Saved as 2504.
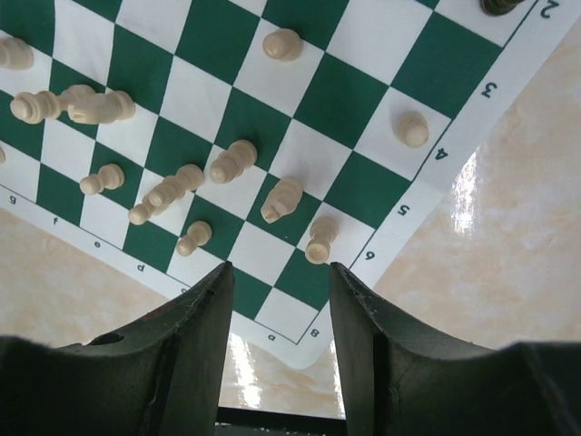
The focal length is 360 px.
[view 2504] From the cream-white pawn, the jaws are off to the right as seen in the photo.
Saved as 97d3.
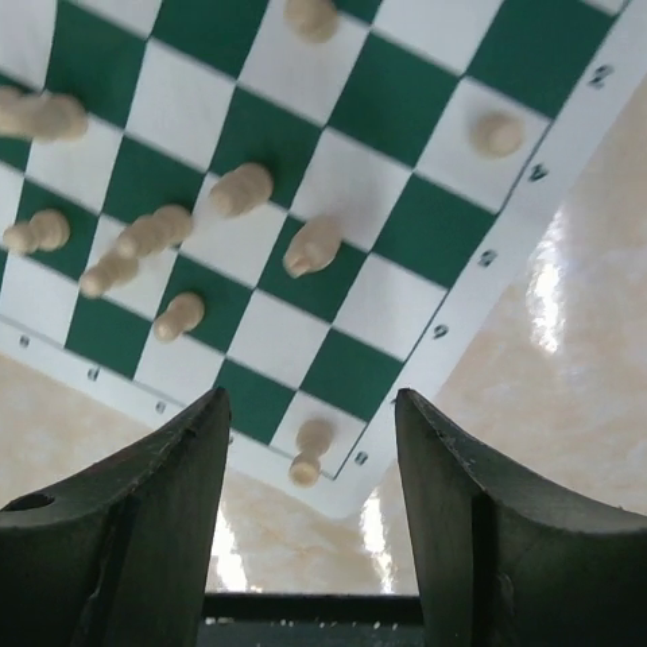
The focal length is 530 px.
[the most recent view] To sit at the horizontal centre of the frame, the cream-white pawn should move right.
